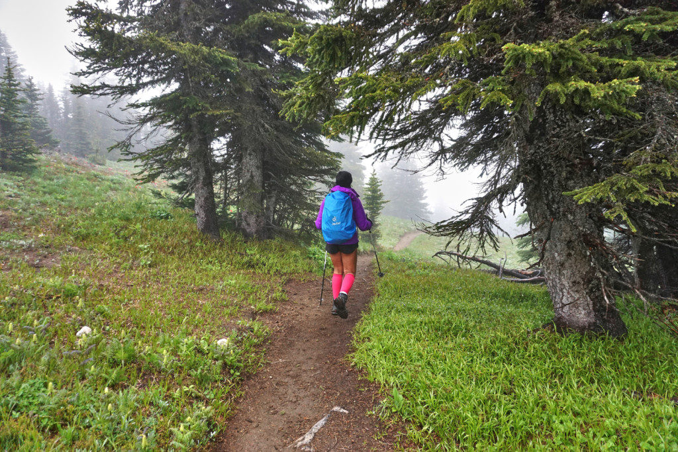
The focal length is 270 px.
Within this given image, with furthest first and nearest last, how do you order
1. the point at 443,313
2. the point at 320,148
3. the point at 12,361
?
the point at 320,148 > the point at 443,313 > the point at 12,361

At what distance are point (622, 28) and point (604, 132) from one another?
1.32m

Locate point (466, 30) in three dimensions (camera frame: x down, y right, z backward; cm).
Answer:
(-258, 169, -358)

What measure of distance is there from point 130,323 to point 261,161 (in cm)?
719

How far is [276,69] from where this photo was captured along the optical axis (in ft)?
32.0

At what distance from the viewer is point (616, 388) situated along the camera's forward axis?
2.82 m

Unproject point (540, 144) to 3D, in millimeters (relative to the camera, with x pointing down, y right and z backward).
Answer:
(-1123, 2781, -3729)

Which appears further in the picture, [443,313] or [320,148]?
[320,148]

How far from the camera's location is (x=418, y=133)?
5246mm

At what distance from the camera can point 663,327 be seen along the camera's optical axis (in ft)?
13.2

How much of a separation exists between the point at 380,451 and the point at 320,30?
522 centimetres

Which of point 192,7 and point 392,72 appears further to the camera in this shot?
point 192,7

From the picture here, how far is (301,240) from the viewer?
39.6 feet

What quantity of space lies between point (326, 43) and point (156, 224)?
8445 mm

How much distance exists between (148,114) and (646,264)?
13517 millimetres

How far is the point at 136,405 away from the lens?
2.88 m

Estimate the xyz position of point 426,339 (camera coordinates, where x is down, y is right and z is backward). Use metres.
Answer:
(1.78, 1.38, -4.24)

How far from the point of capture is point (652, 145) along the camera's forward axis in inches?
108

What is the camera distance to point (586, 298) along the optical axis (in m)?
3.81

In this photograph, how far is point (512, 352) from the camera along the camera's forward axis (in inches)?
146

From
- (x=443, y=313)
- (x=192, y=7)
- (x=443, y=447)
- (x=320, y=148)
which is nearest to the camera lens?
(x=443, y=447)

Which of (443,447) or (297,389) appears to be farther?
(297,389)

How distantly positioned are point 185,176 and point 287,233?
4.51 metres
